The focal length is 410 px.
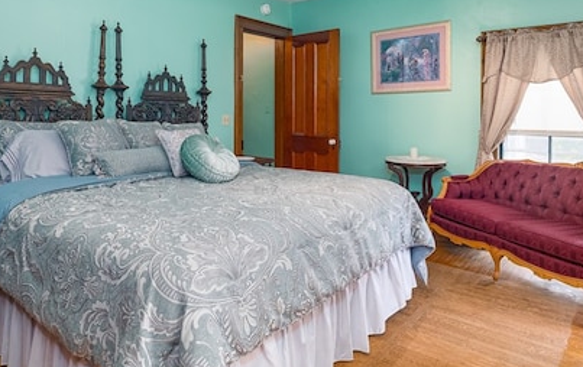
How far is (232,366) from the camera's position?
1400 millimetres

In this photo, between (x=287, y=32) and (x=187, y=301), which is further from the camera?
(x=287, y=32)

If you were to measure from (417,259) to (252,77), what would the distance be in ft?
13.5

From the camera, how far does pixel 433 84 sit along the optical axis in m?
4.34

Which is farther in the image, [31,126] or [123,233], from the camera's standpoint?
[31,126]

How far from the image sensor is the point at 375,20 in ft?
15.1

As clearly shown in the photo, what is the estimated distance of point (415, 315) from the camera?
2694 mm

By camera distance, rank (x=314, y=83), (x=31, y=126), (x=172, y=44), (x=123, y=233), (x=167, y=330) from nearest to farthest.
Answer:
(x=167, y=330), (x=123, y=233), (x=31, y=126), (x=172, y=44), (x=314, y=83)

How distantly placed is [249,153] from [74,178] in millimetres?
3815

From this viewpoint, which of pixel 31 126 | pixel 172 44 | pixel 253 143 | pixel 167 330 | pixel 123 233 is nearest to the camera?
pixel 167 330

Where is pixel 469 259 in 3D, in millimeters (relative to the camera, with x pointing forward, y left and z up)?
(3730, -1506, -629)

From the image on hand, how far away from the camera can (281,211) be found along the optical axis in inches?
72.5

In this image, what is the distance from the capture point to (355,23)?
15.6 feet

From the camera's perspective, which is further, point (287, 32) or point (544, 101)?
point (287, 32)

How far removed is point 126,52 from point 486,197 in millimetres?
3411

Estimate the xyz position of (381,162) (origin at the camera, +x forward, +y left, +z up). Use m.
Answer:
(4.81, -1.01, 0.26)

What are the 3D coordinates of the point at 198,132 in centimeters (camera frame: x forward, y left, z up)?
(330, 76, 43)

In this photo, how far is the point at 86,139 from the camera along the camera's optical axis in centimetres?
261

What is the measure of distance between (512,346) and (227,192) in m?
1.72

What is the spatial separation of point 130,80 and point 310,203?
232 centimetres

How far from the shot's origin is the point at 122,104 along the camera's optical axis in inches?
134

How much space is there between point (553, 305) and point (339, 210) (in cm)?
179

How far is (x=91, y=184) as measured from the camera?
2256mm
